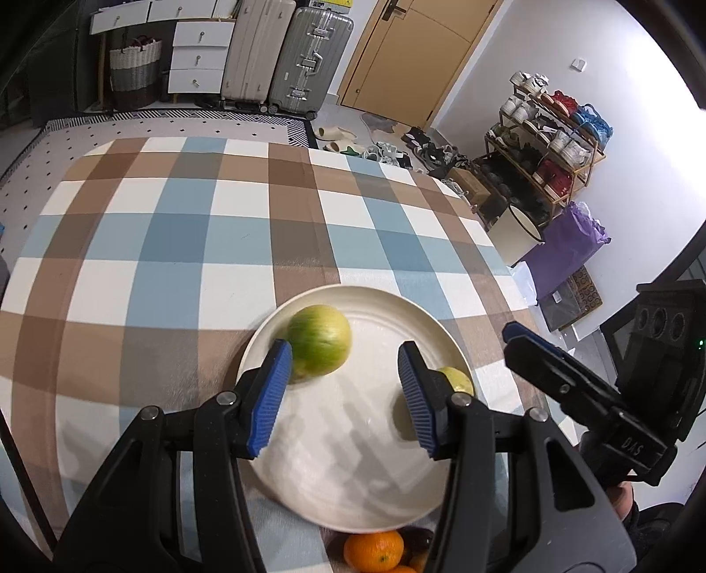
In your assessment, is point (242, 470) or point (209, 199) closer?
point (242, 470)

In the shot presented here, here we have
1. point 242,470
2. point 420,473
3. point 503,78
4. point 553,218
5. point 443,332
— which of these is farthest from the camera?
point 503,78

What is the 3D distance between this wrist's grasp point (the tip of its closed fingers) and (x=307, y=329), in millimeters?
44

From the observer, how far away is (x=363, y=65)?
1.653 metres

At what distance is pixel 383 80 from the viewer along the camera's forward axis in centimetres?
179.7

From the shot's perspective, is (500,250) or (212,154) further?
(500,250)

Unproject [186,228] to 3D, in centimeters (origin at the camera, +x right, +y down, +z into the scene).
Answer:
(-15.6, -4.6, 23.2)

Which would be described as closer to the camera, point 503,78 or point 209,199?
point 209,199

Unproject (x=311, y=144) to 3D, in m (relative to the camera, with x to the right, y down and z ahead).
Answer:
(-0.179, -0.687, 1.302)

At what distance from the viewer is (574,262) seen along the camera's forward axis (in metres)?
0.977

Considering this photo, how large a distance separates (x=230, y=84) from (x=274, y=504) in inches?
69.95

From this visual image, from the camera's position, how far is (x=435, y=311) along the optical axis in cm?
28.7

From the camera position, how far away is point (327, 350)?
0.548 feet

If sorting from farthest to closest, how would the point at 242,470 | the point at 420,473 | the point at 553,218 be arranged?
the point at 553,218, the point at 420,473, the point at 242,470

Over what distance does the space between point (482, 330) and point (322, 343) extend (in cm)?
22.5

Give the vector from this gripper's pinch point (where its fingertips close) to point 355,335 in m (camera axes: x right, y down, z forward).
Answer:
(0.009, 0.015, 0.095)

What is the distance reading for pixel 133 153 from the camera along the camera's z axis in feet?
0.863

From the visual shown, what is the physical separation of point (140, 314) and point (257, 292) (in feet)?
0.345

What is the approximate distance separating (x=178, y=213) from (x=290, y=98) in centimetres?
151.0

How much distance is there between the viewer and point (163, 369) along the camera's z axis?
0.155 meters

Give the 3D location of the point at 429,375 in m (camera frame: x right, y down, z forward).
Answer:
(0.031, 0.036, 0.091)

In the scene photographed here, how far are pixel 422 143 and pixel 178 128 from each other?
1.630 m

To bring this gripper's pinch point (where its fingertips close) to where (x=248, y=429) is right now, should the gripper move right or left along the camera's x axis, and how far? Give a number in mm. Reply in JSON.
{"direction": "left", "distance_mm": 27}

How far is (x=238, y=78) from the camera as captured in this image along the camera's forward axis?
117.8cm

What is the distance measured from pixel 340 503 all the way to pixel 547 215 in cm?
162.5

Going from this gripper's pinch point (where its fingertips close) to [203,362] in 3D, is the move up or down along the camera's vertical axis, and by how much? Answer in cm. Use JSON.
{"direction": "down", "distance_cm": 2.8}

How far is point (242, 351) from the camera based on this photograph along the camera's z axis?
189 mm
